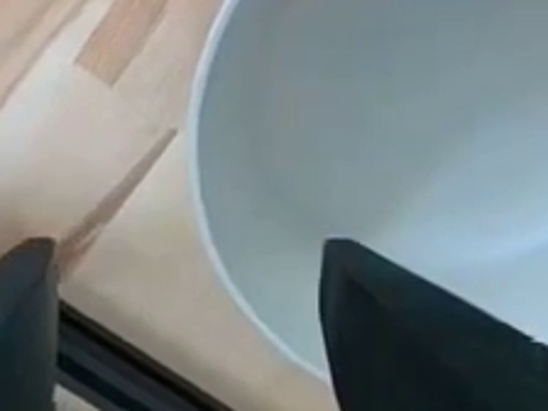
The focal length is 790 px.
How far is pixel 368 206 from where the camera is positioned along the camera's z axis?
0.287m

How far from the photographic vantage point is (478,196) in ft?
0.942

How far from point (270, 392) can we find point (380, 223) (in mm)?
82

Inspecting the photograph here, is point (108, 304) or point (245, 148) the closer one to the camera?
point (245, 148)

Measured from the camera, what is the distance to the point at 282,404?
0.322 m

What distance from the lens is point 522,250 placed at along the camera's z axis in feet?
0.969

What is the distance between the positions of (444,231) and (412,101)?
4.9 centimetres

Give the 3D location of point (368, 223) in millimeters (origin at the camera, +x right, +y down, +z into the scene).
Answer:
(32, 6, 290)

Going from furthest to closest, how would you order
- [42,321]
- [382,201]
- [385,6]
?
[382,201], [385,6], [42,321]

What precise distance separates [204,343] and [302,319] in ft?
0.230

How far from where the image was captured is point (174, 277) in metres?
0.296

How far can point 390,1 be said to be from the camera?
25.7 cm

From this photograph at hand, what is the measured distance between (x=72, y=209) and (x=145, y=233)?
0.028 metres

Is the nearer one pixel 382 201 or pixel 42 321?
pixel 42 321

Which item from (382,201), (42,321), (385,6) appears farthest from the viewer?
(382,201)

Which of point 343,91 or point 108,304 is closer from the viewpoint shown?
point 343,91

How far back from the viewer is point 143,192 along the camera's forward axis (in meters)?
0.280

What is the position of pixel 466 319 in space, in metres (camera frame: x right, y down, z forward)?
(0.019, 0.011, 0.087)

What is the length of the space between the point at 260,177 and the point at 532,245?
9.7cm

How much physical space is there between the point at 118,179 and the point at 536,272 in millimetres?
148

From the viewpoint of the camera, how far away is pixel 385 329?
89 mm

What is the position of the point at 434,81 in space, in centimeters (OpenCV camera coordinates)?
(5.1, -4.1, 26.9)

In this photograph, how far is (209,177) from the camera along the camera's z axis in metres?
0.218
